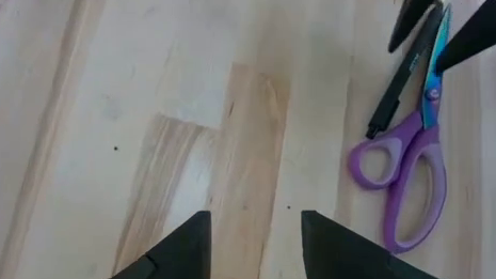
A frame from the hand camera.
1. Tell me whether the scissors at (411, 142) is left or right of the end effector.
Pretty sure it's right.
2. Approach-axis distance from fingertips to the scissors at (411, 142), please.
5.7 inches.
